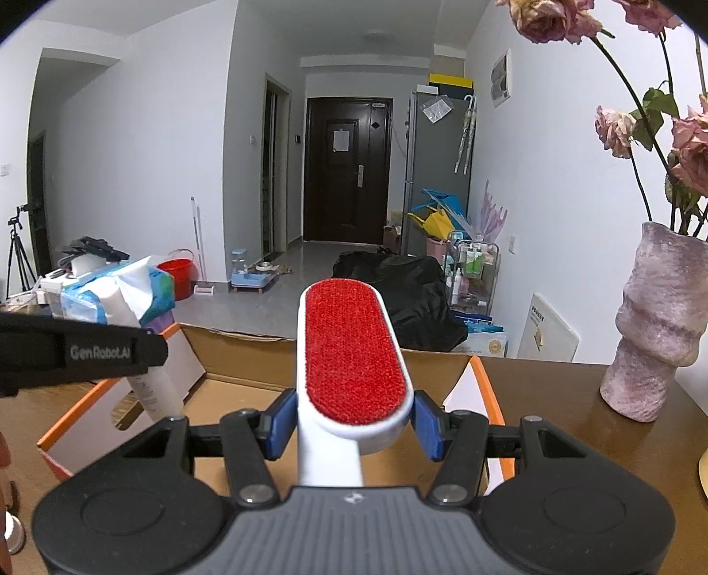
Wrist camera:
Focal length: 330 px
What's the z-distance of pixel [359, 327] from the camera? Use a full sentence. In camera coordinates, pixel [359, 327] has a depth of 0.17 meters.
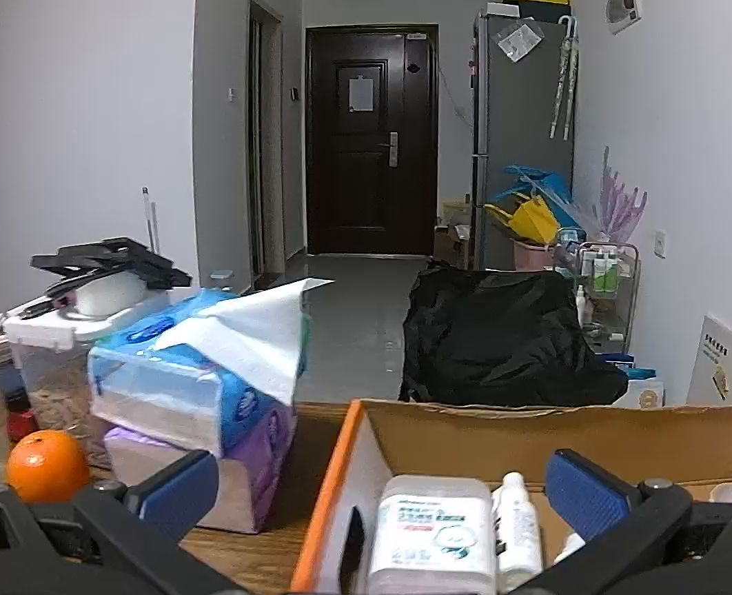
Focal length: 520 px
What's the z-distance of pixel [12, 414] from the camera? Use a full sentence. In camera coordinates, pixel [12, 414] has a depth of 0.36 meters.
